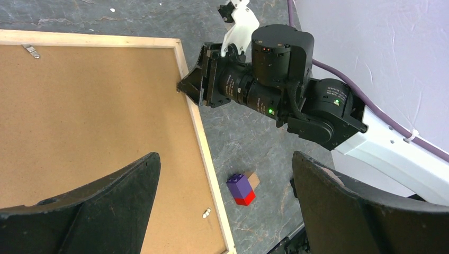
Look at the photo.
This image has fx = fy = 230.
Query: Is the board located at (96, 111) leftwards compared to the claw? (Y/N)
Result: Y
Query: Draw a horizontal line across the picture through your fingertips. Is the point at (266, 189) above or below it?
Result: In the picture, the point at (266, 189) is below the fingertips.
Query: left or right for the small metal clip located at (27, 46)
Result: Going by the photo, left.
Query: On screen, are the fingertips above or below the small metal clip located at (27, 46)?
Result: In the picture, the fingertips are below the small metal clip located at (27, 46).
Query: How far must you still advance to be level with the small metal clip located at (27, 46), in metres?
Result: About 0.189 metres along the axis.
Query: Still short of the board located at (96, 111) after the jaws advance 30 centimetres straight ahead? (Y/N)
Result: N
